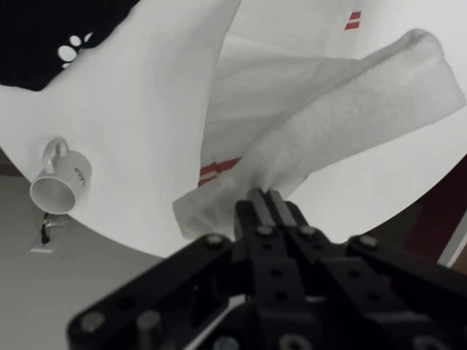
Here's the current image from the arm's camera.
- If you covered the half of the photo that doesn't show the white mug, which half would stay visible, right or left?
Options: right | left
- left
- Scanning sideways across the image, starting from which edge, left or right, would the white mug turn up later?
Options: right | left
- right
